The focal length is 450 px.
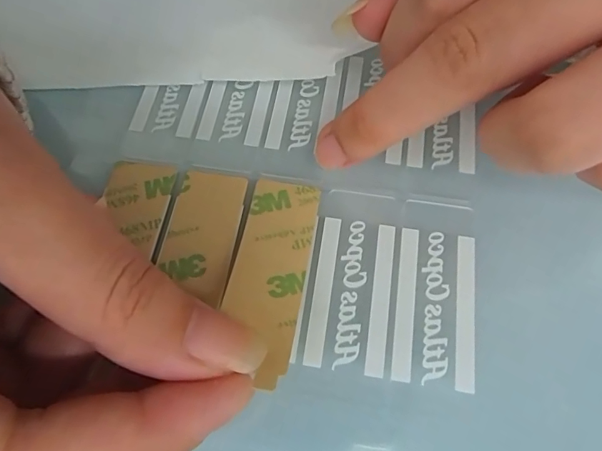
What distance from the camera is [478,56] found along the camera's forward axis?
9.1 cm

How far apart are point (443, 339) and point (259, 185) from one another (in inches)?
2.61

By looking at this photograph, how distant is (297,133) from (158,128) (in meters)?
0.045

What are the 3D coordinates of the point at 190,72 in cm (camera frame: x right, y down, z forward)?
(-3.5, -4.9, 14.5)

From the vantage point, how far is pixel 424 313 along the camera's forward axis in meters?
0.118

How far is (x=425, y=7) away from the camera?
3.90 inches

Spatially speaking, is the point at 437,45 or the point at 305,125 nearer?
the point at 437,45

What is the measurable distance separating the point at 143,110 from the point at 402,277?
98 mm

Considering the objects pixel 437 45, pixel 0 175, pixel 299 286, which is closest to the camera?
pixel 0 175

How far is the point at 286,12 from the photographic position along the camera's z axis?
0.158 meters

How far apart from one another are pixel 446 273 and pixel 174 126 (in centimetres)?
9.4

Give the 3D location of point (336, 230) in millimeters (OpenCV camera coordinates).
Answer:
(10, 1, 128)

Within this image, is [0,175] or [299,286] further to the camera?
[299,286]

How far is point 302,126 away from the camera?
144 millimetres

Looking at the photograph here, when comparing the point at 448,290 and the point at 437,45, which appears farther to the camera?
the point at 448,290

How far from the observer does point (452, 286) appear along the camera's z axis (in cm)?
12.0

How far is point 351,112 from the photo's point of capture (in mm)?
118

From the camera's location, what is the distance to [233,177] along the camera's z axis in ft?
0.446

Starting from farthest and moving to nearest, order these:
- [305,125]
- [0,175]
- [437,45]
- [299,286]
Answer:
[305,125] > [299,286] > [437,45] > [0,175]

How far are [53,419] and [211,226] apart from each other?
66mm

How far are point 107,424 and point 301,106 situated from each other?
107 mm

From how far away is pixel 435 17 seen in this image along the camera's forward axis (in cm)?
9.9

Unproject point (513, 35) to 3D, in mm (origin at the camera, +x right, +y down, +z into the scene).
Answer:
(41, -37, 87)
